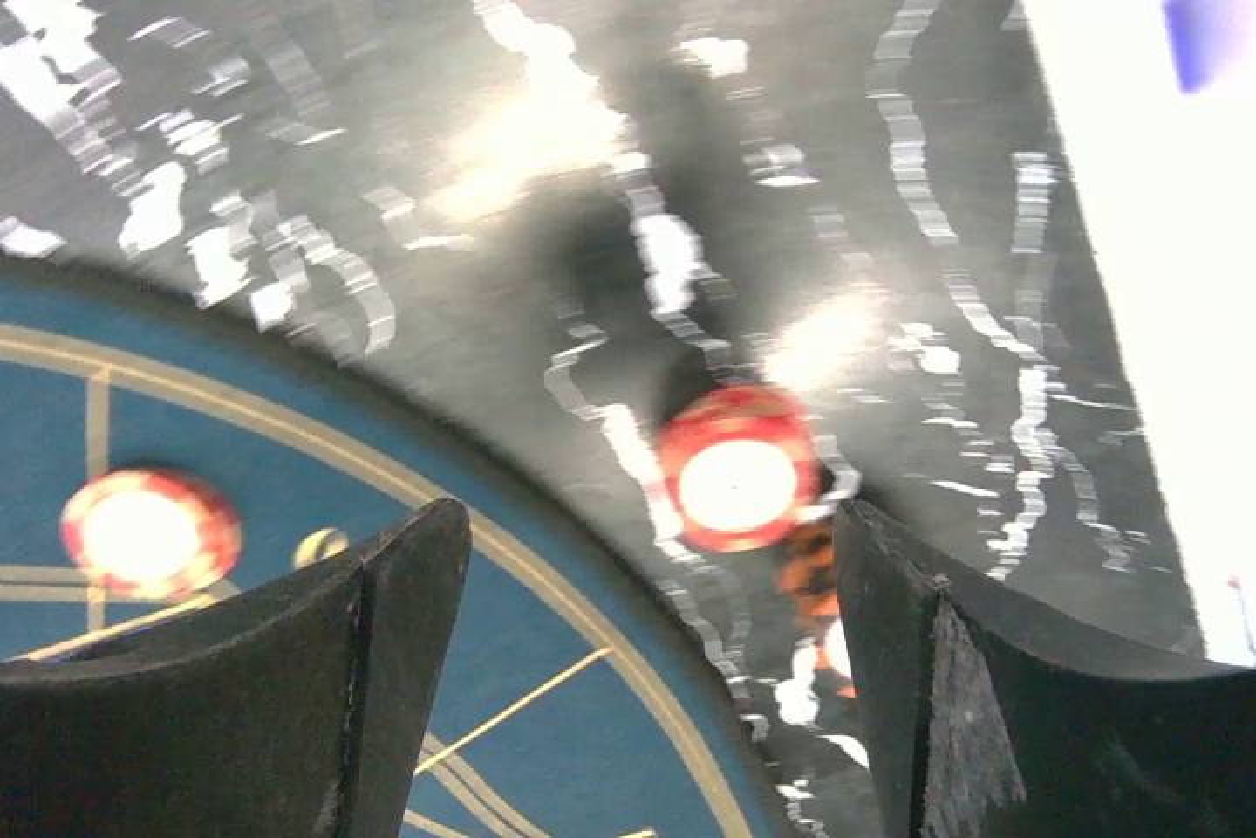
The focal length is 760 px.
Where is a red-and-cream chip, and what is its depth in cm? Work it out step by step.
Position in the image: (152, 528)
Endpoints: (61, 534), (241, 534)
Size in the image = 241 - 61 = 180 px
Real size ≈ 5.3 cm
Distance from the camera = focal length * real size / size in the image = 760 * 5.3 / 180 = 22.4 cm
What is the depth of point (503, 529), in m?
0.234
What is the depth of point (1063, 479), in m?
0.239
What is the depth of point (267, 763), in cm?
7.9
